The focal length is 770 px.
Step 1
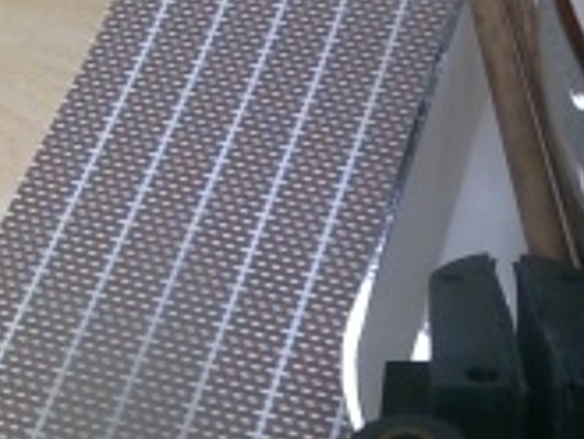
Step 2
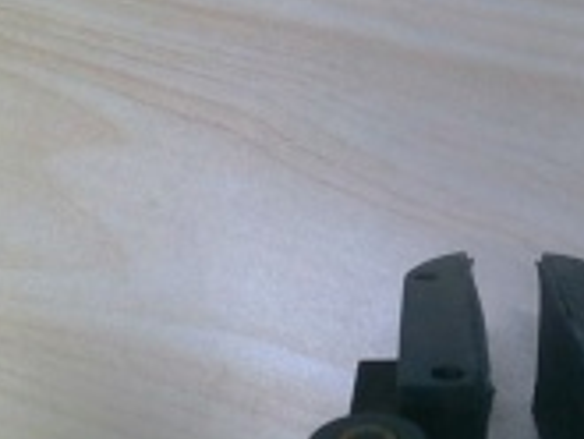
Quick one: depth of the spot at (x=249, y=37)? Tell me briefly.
15.1cm from the camera.
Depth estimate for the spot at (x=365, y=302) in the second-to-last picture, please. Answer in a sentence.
Its depth is about 14.1cm.
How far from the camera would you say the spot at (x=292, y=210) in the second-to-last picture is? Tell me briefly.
15.3cm from the camera.
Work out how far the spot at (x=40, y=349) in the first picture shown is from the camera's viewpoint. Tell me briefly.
Depth: 15.2cm.
